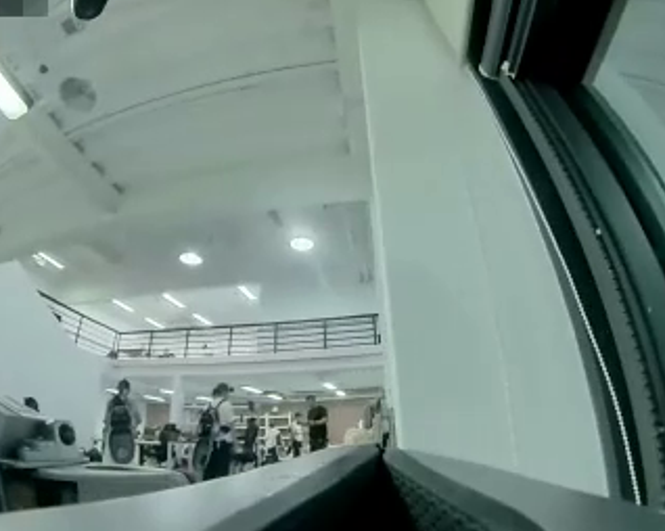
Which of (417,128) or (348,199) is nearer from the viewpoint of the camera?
(417,128)

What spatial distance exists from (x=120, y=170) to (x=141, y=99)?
0.655 meters

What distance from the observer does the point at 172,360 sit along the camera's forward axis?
3777mm

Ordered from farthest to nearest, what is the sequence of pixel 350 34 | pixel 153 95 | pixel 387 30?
pixel 153 95, pixel 350 34, pixel 387 30

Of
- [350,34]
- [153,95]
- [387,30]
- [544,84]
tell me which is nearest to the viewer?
[544,84]

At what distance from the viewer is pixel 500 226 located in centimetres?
41.5

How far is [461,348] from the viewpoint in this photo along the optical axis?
348mm

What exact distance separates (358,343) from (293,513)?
137.82 inches

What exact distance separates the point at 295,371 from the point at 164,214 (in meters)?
2.225

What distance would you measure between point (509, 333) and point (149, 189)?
2461 millimetres

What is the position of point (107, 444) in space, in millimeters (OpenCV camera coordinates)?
(-2559, 1879, 2867)

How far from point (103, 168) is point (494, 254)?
2501mm

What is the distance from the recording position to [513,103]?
1.604ft

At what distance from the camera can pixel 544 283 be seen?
0.362 meters

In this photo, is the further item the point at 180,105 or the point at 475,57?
the point at 180,105

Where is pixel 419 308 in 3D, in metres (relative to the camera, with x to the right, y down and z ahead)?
(0.109, 0.054, 0.382)

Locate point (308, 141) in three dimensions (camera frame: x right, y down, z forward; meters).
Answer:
(-0.157, -0.756, 1.885)

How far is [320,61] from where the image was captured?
1445mm

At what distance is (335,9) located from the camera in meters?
1.080

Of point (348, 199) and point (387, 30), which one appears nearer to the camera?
point (387, 30)

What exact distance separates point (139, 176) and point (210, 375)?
254.6cm

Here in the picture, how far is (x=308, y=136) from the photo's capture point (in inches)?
73.09

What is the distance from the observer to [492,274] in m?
0.383
